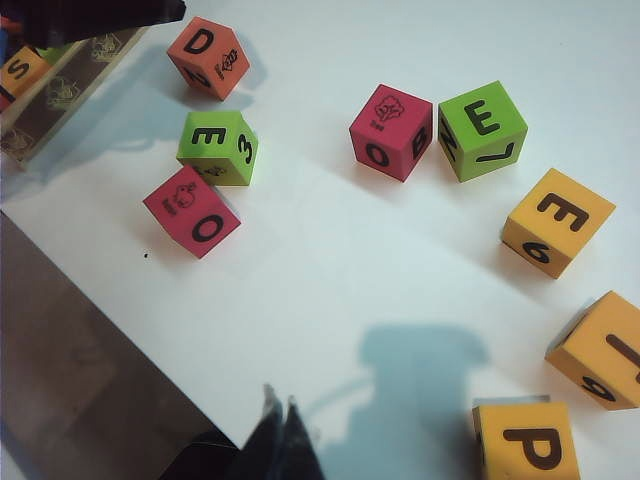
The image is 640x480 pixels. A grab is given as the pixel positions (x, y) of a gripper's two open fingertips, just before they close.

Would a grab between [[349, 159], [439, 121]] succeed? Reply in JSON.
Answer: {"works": false, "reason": "blocked"}

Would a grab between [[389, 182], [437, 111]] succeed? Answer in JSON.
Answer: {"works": false, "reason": "blocked"}

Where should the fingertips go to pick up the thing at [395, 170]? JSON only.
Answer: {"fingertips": [[347, 147], [430, 151]]}

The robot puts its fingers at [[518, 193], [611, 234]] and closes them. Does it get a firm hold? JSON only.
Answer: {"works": true}

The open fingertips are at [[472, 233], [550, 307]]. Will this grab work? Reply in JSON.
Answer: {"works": false, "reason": "slips"}

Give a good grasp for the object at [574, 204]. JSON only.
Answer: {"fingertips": [[508, 201], [596, 257]]}

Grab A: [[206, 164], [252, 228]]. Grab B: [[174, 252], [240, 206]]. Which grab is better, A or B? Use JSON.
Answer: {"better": "B", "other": "blocked"}

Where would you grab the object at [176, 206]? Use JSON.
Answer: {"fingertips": [[165, 242], [228, 188]]}

